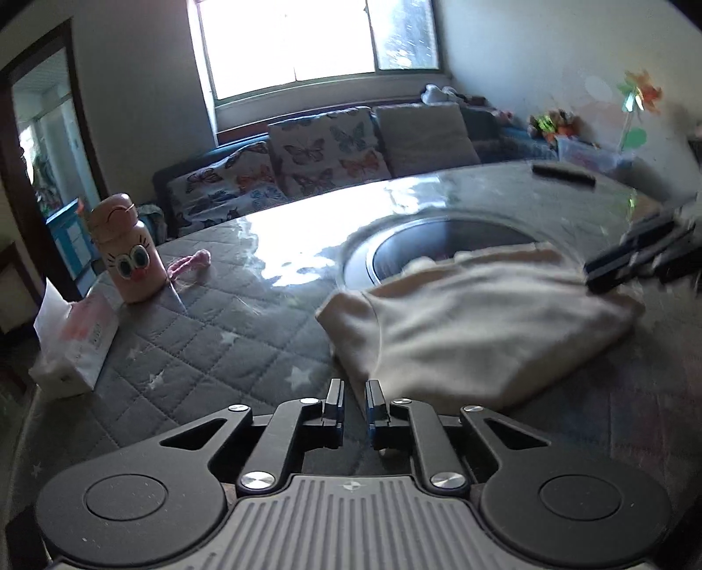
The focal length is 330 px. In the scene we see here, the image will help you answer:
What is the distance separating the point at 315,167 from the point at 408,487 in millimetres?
1850

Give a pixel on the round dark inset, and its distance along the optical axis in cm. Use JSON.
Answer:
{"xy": [448, 246], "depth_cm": 40.9}

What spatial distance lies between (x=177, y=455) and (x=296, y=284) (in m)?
0.32

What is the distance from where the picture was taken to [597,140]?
4.520 feet

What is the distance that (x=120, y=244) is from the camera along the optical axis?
0.35 meters

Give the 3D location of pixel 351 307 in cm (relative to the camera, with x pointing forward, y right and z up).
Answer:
(27.8, -0.3, 0.2)

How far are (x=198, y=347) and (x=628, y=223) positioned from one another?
68.0 centimetres

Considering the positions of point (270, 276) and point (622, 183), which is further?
point (622, 183)

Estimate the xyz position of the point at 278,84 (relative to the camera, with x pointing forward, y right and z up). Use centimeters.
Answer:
(218.5, -63.1, 186.2)

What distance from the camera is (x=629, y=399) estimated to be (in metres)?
0.18

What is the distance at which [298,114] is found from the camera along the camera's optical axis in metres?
2.07

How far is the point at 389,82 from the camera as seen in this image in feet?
7.57

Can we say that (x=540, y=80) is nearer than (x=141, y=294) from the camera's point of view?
No

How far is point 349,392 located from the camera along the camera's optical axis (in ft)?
0.79

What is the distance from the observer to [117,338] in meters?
0.34

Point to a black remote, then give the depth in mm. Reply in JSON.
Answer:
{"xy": [564, 173], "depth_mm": 603}

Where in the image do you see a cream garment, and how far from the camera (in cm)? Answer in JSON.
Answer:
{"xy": [474, 325], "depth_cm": 24.5}

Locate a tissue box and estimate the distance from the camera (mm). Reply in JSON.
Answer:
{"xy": [79, 342], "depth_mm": 265}

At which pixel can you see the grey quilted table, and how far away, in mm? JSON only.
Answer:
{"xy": [220, 351], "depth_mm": 299}

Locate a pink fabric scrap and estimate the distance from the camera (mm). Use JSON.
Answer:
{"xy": [189, 263], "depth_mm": 431}

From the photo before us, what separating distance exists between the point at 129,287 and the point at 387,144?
1791 millimetres

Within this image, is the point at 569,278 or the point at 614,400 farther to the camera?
the point at 569,278

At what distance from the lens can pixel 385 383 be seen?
20.7cm
